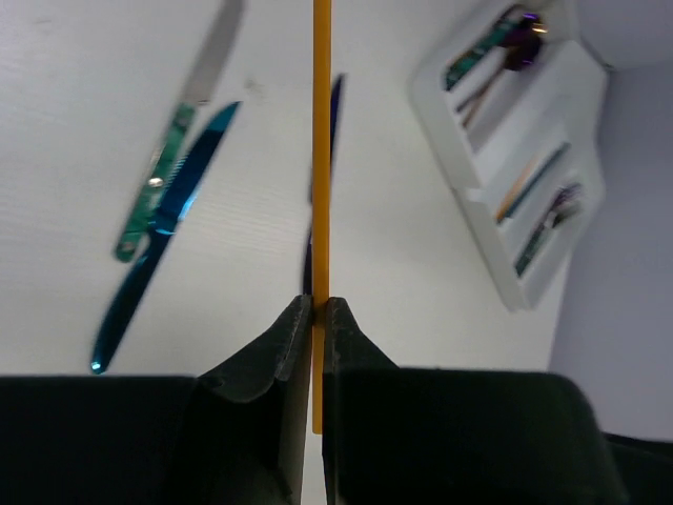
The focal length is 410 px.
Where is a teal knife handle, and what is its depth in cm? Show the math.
Pixel: (153, 188)
Edge pixels: (123, 261), (188, 104)
Apparent size = √((188 - 123)² + (261 - 104)²) = 170 px
Real size ≈ 11.5 cm
Distance from the camera = focal length × real size / apparent size = 410 × 11.5 / 170 = 27.7 cm
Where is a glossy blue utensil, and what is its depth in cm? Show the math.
Pixel: (179, 197)
Edge pixels: (90, 367), (225, 108)
Apparent size = √((225 - 90)² + (367 - 108)²) = 292 px
Real size ≈ 20.2 cm
Distance from the camera = focal length × real size / apparent size = 410 × 20.2 / 292 = 28.4 cm
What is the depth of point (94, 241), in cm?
26.1
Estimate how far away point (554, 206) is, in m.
0.61
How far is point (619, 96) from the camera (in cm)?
71.0
